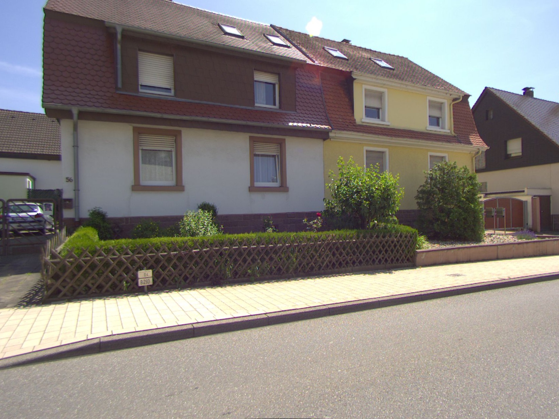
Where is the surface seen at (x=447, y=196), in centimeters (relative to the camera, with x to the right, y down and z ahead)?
(642, -49, 1305)

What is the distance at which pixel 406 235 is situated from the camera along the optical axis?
8857 mm

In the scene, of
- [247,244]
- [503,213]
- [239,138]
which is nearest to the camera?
[247,244]

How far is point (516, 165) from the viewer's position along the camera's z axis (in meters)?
22.0

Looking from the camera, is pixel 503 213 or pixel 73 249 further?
pixel 503 213

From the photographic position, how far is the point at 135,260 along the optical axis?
593 cm

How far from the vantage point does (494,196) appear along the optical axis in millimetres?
18176

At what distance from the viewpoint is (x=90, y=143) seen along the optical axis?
9.59 meters

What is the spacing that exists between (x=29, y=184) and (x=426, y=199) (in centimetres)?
2345

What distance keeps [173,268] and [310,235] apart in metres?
2.96

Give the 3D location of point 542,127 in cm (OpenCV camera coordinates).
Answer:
(1632, -488, 2104)

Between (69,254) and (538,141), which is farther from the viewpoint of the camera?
(538,141)

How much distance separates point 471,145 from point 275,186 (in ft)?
33.4

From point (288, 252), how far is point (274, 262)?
34 centimetres

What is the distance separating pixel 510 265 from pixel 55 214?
1203 centimetres

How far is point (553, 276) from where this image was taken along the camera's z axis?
8.06m

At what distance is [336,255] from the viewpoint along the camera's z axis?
25.7 feet

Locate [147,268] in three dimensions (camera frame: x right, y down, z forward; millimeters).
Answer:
(-2274, 981, 5979)

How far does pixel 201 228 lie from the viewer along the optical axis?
8093 mm

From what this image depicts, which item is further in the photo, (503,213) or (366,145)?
(503,213)

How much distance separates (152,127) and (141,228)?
10.0 feet

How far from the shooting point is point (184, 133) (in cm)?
1066

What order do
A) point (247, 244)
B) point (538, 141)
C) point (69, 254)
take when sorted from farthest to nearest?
point (538, 141)
point (247, 244)
point (69, 254)
